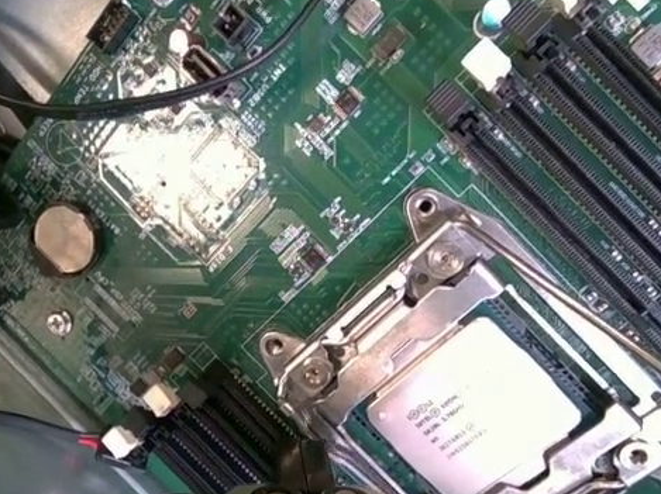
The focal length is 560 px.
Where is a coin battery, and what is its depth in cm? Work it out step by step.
Pixel: (64, 238)
Edge pixels: (42, 210), (94, 262)
Apparent size = sqrt((94 - 42)^2 + (262 - 210)^2) = 74 px
Real size: about 2.2 cm
Depth = focal length * real size / apparent size = 560 * 2.2 / 74 = 16.6 cm
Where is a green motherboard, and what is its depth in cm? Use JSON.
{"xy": [271, 151], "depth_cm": 14.8}
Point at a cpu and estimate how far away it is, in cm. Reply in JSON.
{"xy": [482, 396], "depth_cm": 14.3}
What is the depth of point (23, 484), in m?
0.150
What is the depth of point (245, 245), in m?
0.156
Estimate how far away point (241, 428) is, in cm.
16.8
